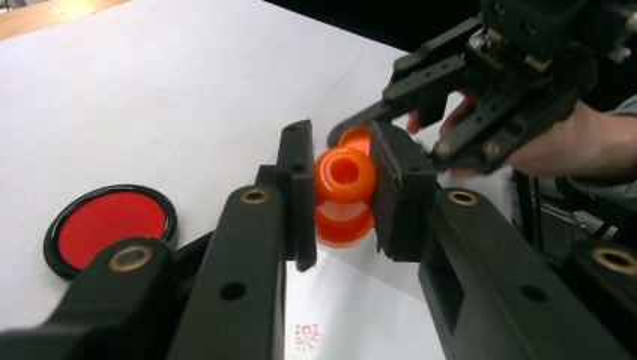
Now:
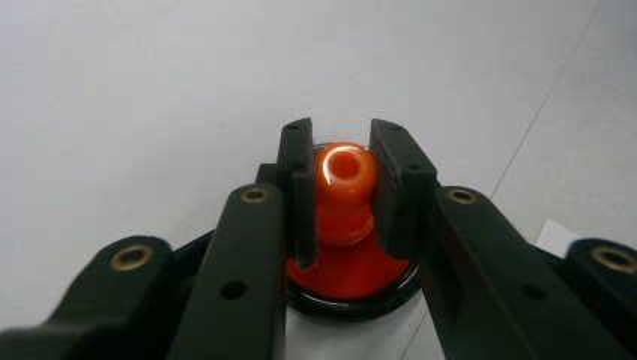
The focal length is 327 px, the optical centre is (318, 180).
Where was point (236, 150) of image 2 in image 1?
[52, 197]
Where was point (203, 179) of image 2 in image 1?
[22, 217]
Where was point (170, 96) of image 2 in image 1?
[1, 164]
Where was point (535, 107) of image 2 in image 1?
[270, 155]
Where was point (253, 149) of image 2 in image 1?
[65, 195]
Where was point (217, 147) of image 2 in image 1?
[36, 196]
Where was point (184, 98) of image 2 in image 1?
[13, 164]
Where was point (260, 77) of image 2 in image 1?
[80, 147]
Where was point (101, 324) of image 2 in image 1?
on the gripper
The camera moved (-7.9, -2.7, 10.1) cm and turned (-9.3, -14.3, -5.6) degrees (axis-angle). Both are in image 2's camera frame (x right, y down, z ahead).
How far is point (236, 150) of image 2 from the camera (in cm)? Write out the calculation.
In image 1: (52, 197)
Lens distortion: small
With the camera's turn undone = (52, 197) rotated by (9.3, 14.3, 5.6) degrees = (167, 126)
Shift in x = 167 − 236 = -69 px
Pixels from centre = 167 − 318 = -151 px
Depth = (focal length × move right − pixels from centre × move ahead) ÷ shift = (327 × (-7.9) − (-151) × 10.1) ÷ (-69) = (-2583.3 − (-1525.1)) ÷ (-69) = -1058.2 ÷ (-69) = 15.3 cm
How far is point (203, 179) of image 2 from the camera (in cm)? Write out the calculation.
In image 1: (22, 217)
Lens distortion: small
With the camera's turn undone = (22, 217) rotated by (9.3, 14.3, 5.6) degrees = (145, 141)
Shift in x = 145 − 203 = -58 px
Pixels from centre = 145 − 318 = -173 px
Depth = (focal length × move right − pixels from centre × move ahead) ÷ shift = (327 × (-7.9) − (-173) × 10.1) ÷ (-58) = (-2583.3 − (-1747.3)) ÷ (-58) = -836 ÷ (-58) = 14.4 cm
